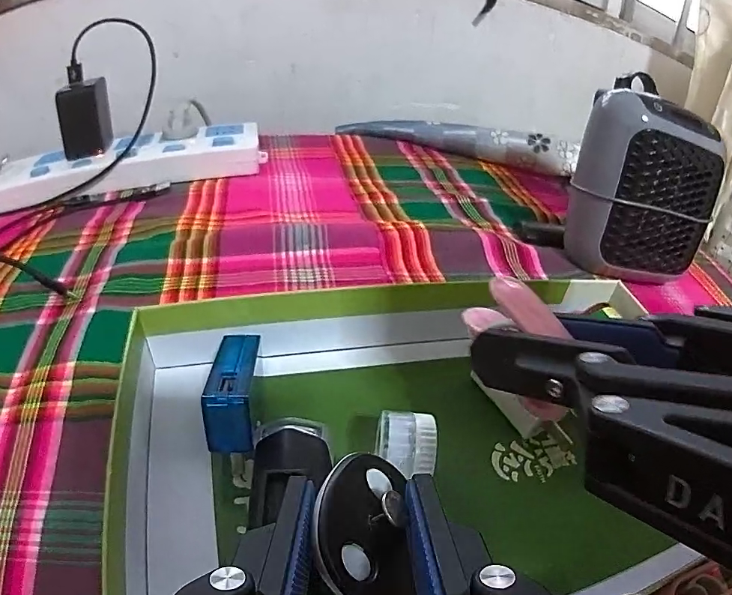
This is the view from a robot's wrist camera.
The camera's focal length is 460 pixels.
Q: Tell me the distance from the viewpoint to the point at (69, 214). Answer in inches. Answer in a sentence.
A: The point at (69, 214) sits about 11.9in away.
Q: Camera-to-point at (648, 99) range? Answer in inches. Tell me briefly.
A: About 9.0in.
Q: depth of the point at (140, 529)
Answer in inches. Tell me briefly.
A: Around 4.9in.
Q: How far apart, point to point, are the point at (333, 234) and the point at (550, 225)? Answer in inches. Answer in a sentence.
A: That's roughly 6.5in.
Q: Report the depth value at the point at (125, 4). Answer in inches. Tell me briefly.
A: Close to 16.4in.
Q: Check if the point at (550, 225) is closer to camera than the point at (494, 183). Return a boolean.
A: true
Q: Estimate how far the point at (125, 4) lies from the point at (494, 183) in the physical scene. Answer in inches. Tell me briefly.
A: Looks like 18.5in.
Q: From this vantage point, how far off is the point at (333, 234)? Answer in inches. Tell me briefly.
A: 11.3in, roughly.
